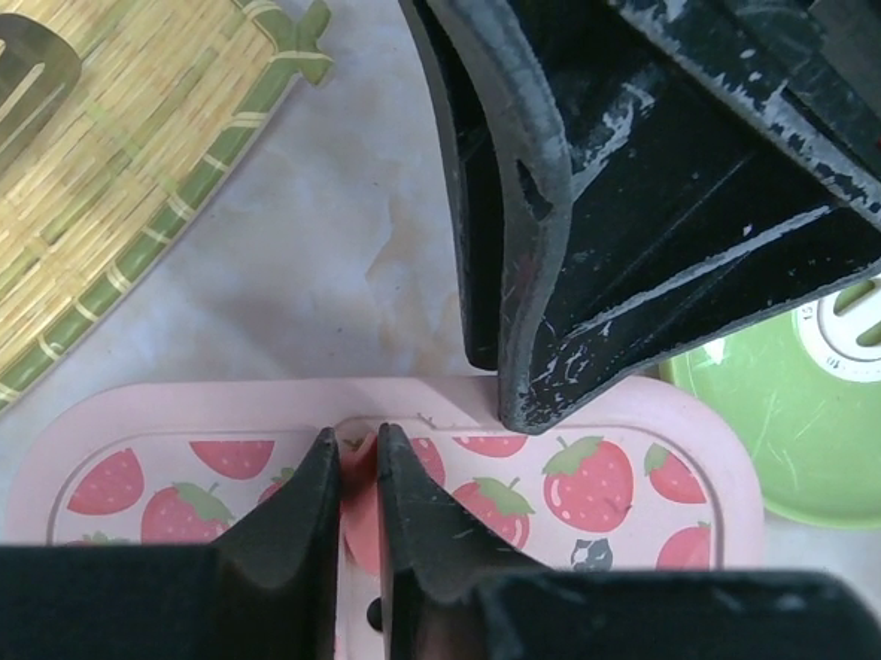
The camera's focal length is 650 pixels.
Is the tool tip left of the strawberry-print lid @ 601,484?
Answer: yes
